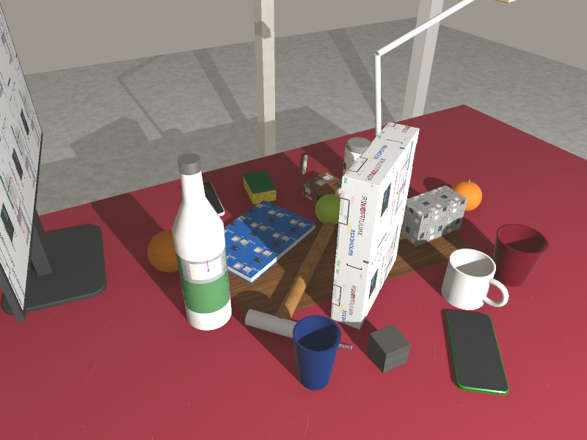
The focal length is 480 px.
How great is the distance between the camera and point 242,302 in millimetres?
840

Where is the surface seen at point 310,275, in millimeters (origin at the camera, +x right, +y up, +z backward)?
(30, -102, -872)

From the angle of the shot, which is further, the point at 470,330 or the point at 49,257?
the point at 49,257

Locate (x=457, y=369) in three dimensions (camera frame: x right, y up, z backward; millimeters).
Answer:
(249, -227, -721)

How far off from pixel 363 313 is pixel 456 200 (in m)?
0.35

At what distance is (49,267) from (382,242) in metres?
0.60

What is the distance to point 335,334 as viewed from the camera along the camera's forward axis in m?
0.68

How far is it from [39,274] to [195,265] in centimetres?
36.6

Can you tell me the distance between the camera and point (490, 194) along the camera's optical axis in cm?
113.5

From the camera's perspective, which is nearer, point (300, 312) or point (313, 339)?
point (313, 339)

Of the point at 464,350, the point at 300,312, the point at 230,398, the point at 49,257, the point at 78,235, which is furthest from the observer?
the point at 78,235

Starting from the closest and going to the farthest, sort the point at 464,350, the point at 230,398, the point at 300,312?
the point at 230,398, the point at 464,350, the point at 300,312

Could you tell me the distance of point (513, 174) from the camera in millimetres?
1216

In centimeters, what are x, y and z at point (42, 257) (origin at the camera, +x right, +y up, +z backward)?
(-45.3, -6.7, -85.7)

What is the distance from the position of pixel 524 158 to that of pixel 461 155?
169 mm

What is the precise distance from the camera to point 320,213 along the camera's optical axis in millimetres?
1001

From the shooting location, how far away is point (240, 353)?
2.462ft

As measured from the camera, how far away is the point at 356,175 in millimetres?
648

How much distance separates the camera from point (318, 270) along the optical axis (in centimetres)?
90.9

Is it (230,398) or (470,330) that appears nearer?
(230,398)

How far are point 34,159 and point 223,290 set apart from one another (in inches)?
17.93

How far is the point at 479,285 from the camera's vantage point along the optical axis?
0.80 metres

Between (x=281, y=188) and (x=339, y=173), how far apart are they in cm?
16.3
